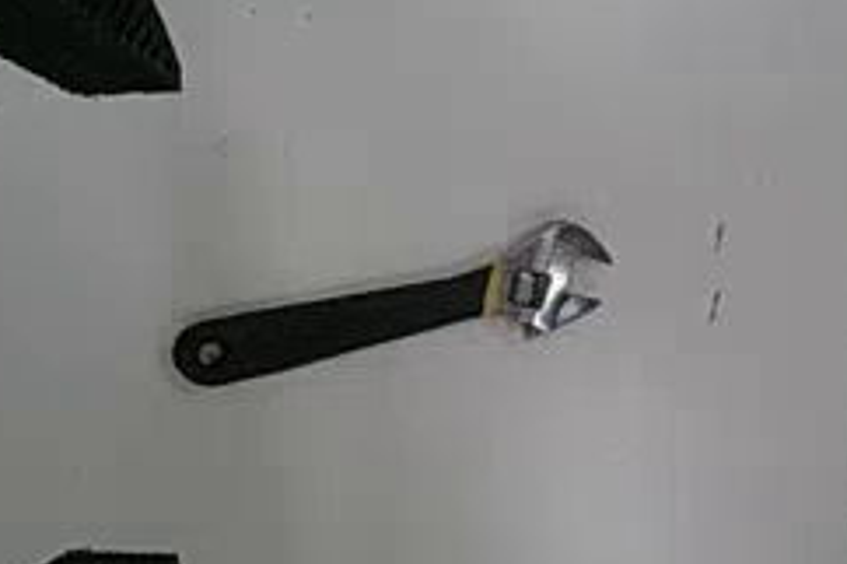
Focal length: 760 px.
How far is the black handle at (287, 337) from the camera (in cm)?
30.6
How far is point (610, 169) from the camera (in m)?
0.359
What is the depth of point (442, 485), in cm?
34.9
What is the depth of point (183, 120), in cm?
27.0
